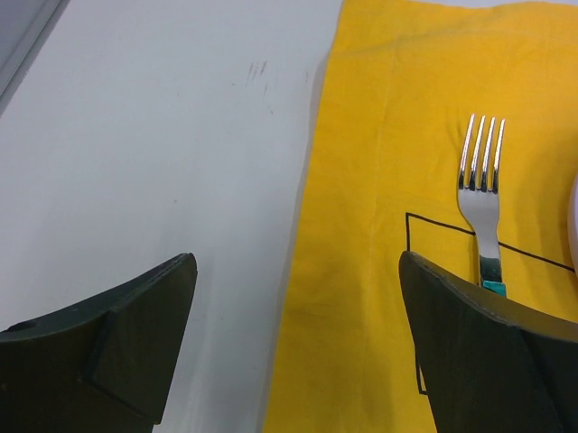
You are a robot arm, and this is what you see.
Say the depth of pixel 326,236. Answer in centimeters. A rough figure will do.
It's 20 cm away.
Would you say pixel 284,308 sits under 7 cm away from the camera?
No.
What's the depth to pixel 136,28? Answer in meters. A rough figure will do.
Somewhere near 0.27 m.
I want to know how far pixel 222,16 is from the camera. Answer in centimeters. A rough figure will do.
About 28 cm from the camera.
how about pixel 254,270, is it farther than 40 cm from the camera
No.
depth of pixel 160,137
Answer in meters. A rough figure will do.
About 0.23 m.
